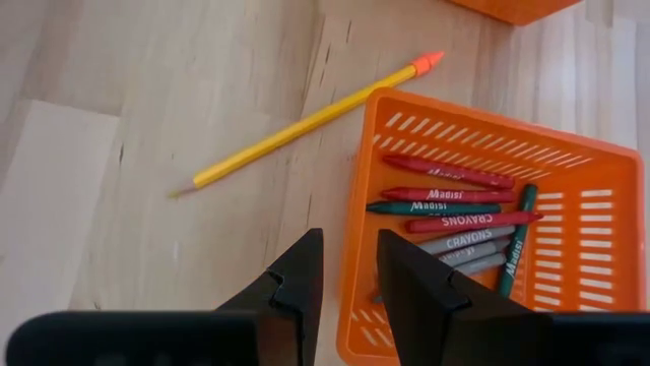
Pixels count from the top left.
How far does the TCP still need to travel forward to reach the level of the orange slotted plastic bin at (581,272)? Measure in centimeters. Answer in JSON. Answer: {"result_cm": 6.1}
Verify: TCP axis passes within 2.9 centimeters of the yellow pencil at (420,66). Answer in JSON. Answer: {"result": false}
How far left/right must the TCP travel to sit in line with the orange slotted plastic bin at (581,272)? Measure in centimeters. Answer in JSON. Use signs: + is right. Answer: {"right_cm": 13.5}
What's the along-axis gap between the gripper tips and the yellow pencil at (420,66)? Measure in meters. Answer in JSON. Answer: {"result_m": 0.123}
